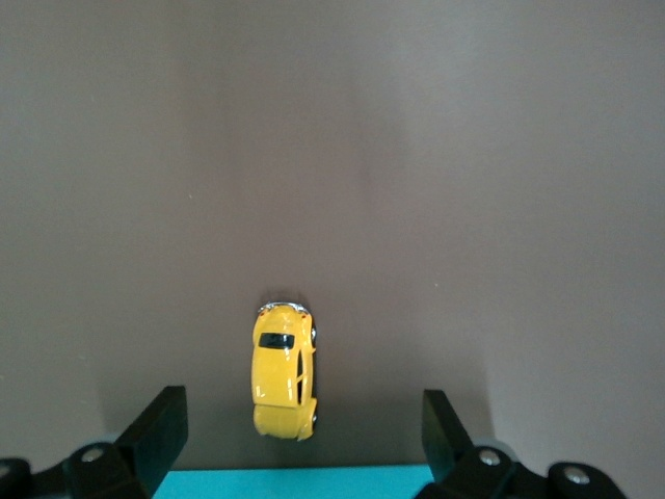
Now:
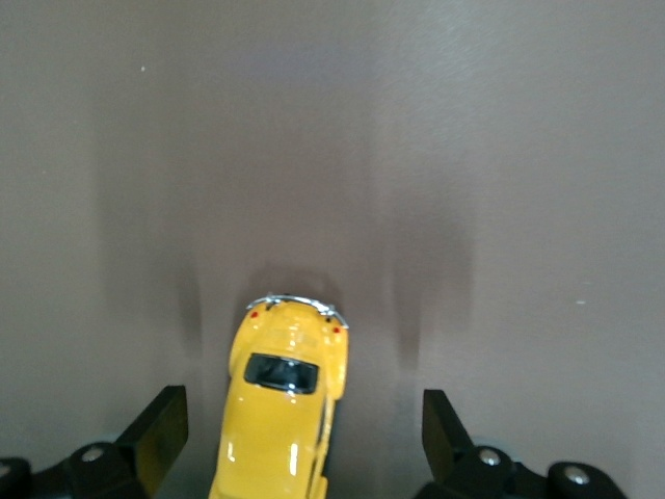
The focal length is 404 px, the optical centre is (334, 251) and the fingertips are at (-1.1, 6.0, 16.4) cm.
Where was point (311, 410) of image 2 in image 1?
[293, 357]
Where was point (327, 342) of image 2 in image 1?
[299, 323]
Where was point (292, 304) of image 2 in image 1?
[281, 306]
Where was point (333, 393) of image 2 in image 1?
[305, 349]
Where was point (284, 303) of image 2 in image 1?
[276, 306]
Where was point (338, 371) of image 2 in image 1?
[307, 337]
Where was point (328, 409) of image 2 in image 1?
[303, 356]
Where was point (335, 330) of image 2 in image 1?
[303, 317]
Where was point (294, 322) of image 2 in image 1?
[282, 315]
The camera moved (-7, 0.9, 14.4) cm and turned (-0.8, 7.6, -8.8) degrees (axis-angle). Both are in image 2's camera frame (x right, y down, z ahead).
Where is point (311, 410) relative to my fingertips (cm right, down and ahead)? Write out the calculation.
Match in image 1: (293, 357)
Lens distortion: small
Corrected for the turn = (293, 357) rotated by (0.8, -7.6, 8.8) degrees = (222, 342)
Shift in x = 222 - 311 = -89 px
Pixels from centre = 222 - 334 = -112 px
Depth = (focal length * move right - pixels from centre * move ahead) / shift = (404 * (-7) - (-112) * 14.4) / (-89) = (-2828 - (-1612.8)) / (-89) = -1215.2 / (-89) = 13.7 cm
Right of the camera = (x - centre x) * depth / focal length = (311 - 334) * 13.7 / 404 = -0.8 cm
Down from the camera = (y - centre y) * depth / focal length = (410 - 251) * 13.7 / 404 = 5.4 cm
Offset = (right, down, depth) - fingertips = (-0.8, 5.4, 13.7) - (-1.1, 6.0, 16.4) = (0.3, -0.6, -2.7) cm
Would closing now pinch that exact spot? maybe
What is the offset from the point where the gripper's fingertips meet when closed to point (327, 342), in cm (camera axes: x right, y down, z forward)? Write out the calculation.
Match in image 1: (299, 323)
Lens distortion: small
Corrected for the turn = (299, 323) rotated by (0.8, -7.6, 8.8) degrees = (234, 308)
Shift in x = 234 - 327 = -93 px
Pixels from centre = 234 - 334 = -100 px
Depth = (focal length * move right - pixels from centre * move ahead) / shift = (404 * (-7) - (-100) * 14.4) / (-93) = (-2828 - (-1440)) / (-93) = -1388 / (-93) = 14.9 cm
Right of the camera = (x - centre x) * depth / focal length = (327 - 334) * 14.9 / 404 = -0.3 cm
Down from the camera = (y - centre y) * depth / focal length = (342 - 251) * 14.9 / 404 = 3.4 cm
Offset = (right, down, depth) - fingertips = (-0.3, 3.4, 14.9) - (-1.1, 6.0, 16.4) = (0.8, -2.6, -1.5) cm
Would closing now pinch that exact spot? no
